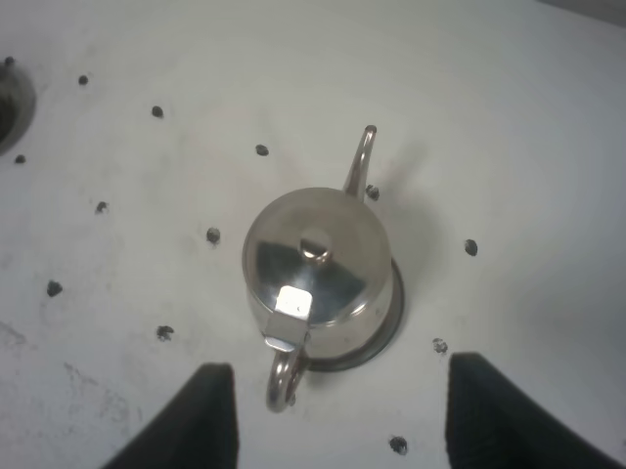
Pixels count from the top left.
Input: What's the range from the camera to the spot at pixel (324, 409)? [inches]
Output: 14.0 in
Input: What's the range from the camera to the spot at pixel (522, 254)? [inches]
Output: 15.0 in
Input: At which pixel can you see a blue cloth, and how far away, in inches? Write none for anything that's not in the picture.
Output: none
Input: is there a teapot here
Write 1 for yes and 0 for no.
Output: 1
